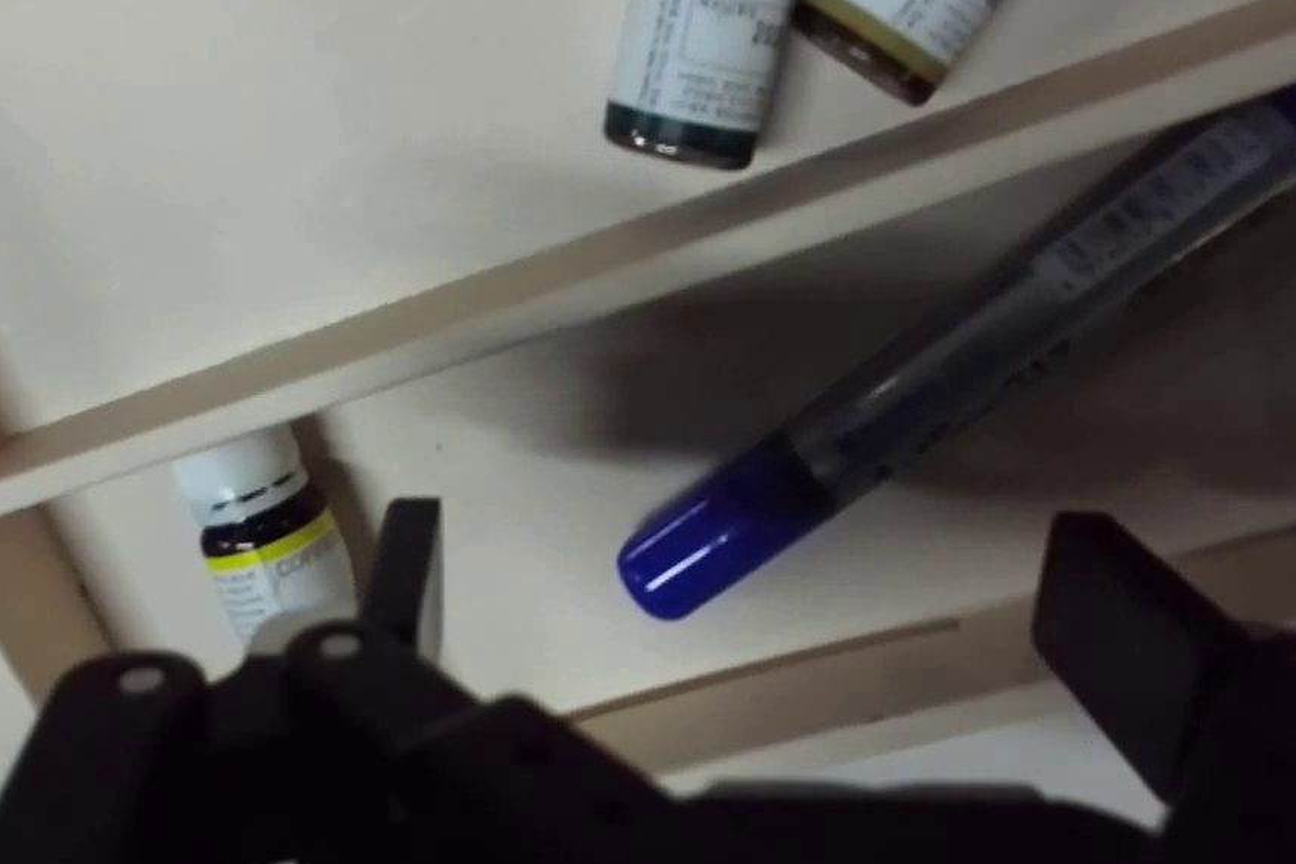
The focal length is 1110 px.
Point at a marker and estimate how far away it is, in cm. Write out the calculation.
Location: (1011, 328)
Endpoints: (962, 296), (1022, 380)
Size in the image = √((1022 - 962)² + (380 - 296)²) = 103 px
True size ≈ 1.6 cm
Distance from the camera = focal length × true size / size in the image = 1110 × 1.6 / 103 = 17.2 cm
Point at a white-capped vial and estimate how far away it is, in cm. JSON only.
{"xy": [266, 535], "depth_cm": 19.5}
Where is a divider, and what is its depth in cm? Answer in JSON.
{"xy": [702, 236], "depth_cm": 16.5}
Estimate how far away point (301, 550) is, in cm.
19.7
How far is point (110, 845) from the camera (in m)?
0.086
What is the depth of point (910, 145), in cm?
16.5
